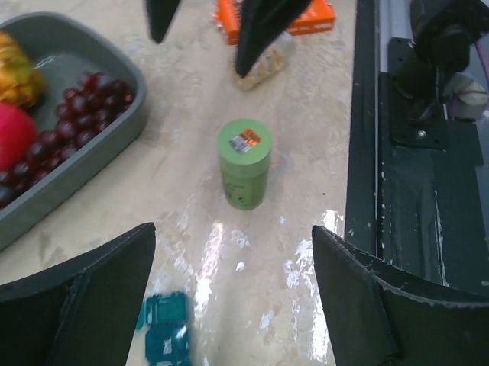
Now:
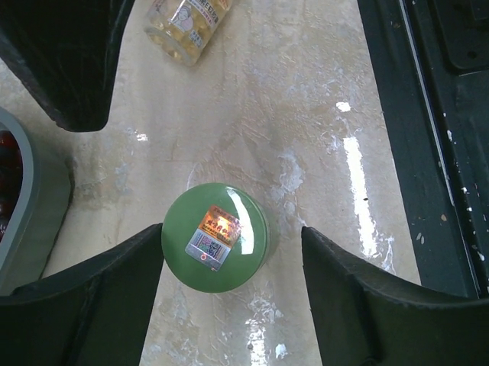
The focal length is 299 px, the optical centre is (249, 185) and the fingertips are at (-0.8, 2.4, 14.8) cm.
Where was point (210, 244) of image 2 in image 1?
[242, 143]
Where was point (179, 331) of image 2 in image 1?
[177, 235]
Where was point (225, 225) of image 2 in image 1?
[252, 137]
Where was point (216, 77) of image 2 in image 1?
[257, 102]
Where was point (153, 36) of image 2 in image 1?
[230, 66]
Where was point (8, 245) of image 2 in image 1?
[104, 135]
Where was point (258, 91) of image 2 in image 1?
[279, 117]
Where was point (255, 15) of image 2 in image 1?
[291, 79]
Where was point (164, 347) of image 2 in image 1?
[162, 241]
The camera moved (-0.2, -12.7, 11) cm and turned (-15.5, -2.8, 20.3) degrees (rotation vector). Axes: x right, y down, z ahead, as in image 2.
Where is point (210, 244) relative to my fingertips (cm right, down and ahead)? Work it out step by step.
Match in image 1: (242, 143)
Lens distortion: small
With the camera's turn undone = (242, 143) rotated by (15.5, 2.8, -20.3) degrees = (226, 60)
Parallax in y = 60 − 244 = -184 px
Pixels from centre = 60 − 185 = -125 px
Depth = (focal length × move down − pixels from centre × move ahead) ÷ parallax = (299 × (-12.7) − (-125) × 11) ÷ (-184) = (-3797.3 − (-1375)) ÷ (-184) = -2422.3 ÷ (-184) = 13.2 cm
Right of the camera = (x − centre x) × depth ÷ focal length = (210 − 249) × 13.2 ÷ 299 = -1.7 cm
Down from the camera = (y − centre y) × depth ÷ focal length = (244 − 185) × 13.2 ÷ 299 = 2.6 cm
From the fingertips = (right, down, depth) − fingertips = (-1.7, 2.6, 13.2) − (-0.8, 2.4, 14.8) = (-0.9, 0.2, -1.6) cm
Between the fingers? maybe
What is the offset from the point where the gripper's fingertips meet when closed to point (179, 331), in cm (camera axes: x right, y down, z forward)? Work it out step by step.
Match in image 1: (177, 235)
Lens distortion: small
With the camera's turn undone = (177, 235) rotated by (15.5, 2.8, -20.3) degrees = (200, 174)
Parallax in y = 174 − 331 = -157 px
Pixels from centre = 174 − 185 = -11 px
Depth = (focal length × move down − pixels from centre × move ahead) ÷ parallax = (299 × (-12.7) − (-11) × 11) ÷ (-157) = (-3797.3 − (-121)) ÷ (-157) = -3676.3 ÷ (-157) = 23.4 cm
Right of the camera ≈ -5.5 cm
Down from the camera ≈ 11.6 cm
From the fingertips = (right, down, depth) − fingertips = (-5.5, 11.6, 23.4) − (-0.8, 2.4, 14.8) = (-4.7, 9.2, 8.6) cm
Between the fingers? no
